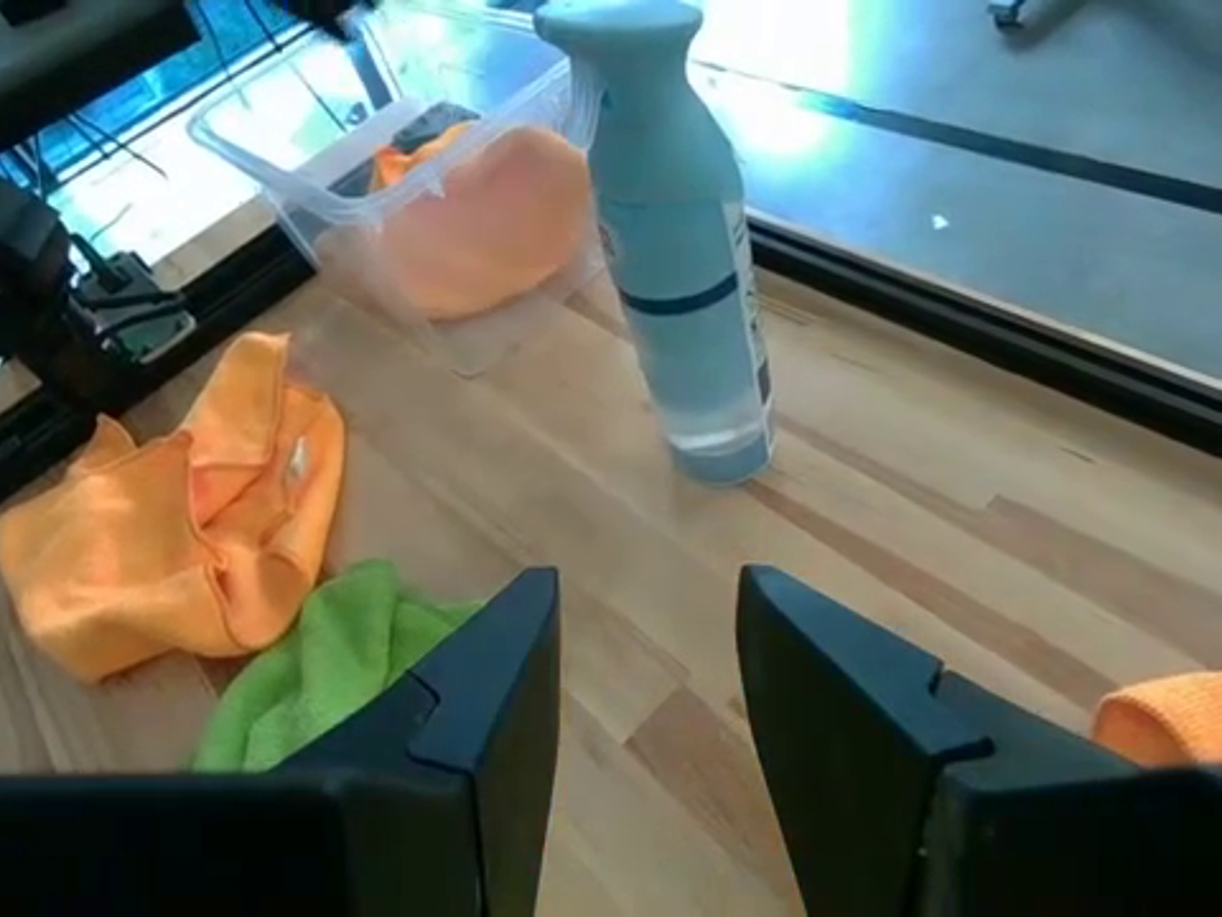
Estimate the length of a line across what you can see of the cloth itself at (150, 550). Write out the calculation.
Real size: about 20.7 cm
Edges: (23, 626), (341, 439)
Apparent size = sqrt((341 - 23)^2 + (626 - 439)^2) = 369 px
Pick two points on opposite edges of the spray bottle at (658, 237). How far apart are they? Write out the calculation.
Real size: about 5.5 cm
Edges: (607, 253), (743, 211)
Apparent size = sqrt((743 - 607)^2 + (253 - 211)^2) = 142 px
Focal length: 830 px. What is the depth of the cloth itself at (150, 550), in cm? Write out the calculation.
Distance from the camera = focal length * real size / apparent size = 830 * 20.7 / 369 = 46.6 cm
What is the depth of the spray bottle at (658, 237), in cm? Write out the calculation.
Distance from the camera = focal length * real size / apparent size = 830 * 5.5 / 142 = 32.1 cm
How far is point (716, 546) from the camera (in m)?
0.413
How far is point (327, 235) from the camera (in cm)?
51.5
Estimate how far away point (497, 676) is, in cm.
7.3
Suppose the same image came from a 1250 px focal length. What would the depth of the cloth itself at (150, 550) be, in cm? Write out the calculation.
Distance from the camera = focal length * real size / apparent size = 1250 * 20.7 / 369 = 70.1 cm
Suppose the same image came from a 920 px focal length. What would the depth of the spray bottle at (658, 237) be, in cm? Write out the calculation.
Distance from the camera = focal length * real size / apparent size = 920 * 5.5 / 142 = 35.6 cm
